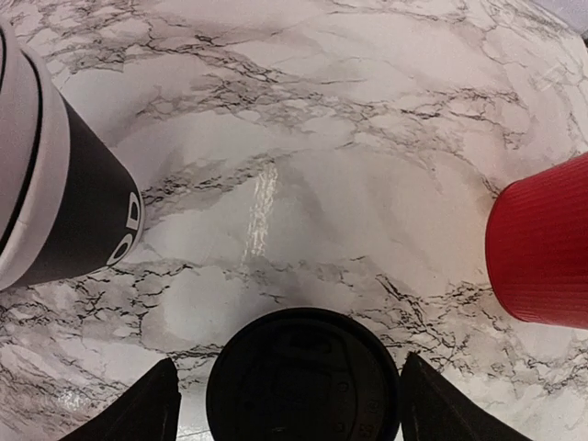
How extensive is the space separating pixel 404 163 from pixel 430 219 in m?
0.04

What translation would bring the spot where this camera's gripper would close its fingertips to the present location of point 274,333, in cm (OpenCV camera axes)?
(-0.6, -0.3, 3.4)

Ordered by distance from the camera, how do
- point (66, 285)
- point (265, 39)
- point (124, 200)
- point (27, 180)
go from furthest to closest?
point (265, 39) → point (66, 285) → point (124, 200) → point (27, 180)

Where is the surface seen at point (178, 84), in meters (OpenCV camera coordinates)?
(-0.070, -0.086, 0.184)

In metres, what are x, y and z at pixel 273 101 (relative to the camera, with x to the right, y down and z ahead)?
(-0.008, -0.072, 0.186)

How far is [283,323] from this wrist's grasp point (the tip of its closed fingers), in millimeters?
37

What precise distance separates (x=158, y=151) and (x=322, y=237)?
4.29 inches

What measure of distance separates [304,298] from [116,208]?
10.6 centimetres

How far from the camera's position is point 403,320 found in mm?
169

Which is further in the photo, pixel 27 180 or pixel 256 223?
pixel 256 223

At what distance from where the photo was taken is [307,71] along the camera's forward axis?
0.19 metres

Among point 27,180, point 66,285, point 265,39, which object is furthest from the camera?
point 265,39

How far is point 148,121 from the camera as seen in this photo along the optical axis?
179 millimetres

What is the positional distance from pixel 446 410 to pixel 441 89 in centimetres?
20.9

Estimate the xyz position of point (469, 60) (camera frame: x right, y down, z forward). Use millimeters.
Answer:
(149, -128, 206)

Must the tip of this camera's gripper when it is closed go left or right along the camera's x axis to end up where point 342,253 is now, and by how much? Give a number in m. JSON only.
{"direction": "right", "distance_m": 0.030}

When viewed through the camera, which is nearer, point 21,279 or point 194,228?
point 21,279

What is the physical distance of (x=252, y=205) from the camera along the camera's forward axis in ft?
0.57

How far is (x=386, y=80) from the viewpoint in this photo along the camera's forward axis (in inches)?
7.67

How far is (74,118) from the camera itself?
0.09 meters

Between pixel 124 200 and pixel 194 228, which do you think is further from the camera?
pixel 194 228

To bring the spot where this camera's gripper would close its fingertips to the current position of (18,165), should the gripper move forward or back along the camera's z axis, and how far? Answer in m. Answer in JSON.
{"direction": "back", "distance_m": 0.036}

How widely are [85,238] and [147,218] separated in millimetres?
68

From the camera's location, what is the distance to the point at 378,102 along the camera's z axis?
191 mm

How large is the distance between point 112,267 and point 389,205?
16.6 centimetres

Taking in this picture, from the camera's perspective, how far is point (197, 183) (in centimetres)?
17.4

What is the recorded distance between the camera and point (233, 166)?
177 mm
